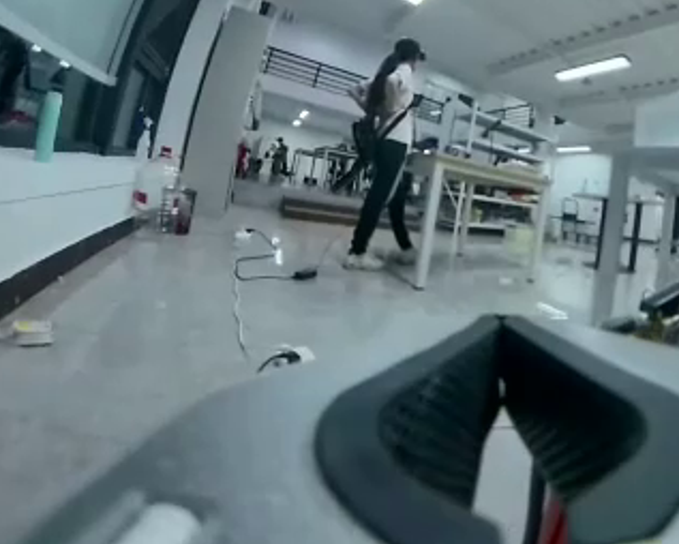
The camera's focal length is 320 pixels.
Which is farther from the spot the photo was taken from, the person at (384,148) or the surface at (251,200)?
The surface at (251,200)
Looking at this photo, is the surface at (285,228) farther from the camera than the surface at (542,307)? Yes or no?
Yes
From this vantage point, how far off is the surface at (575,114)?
345 cm
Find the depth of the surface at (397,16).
317 cm
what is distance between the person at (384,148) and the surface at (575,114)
384 cm
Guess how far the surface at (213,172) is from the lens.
273 cm
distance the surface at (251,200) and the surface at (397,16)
280 cm
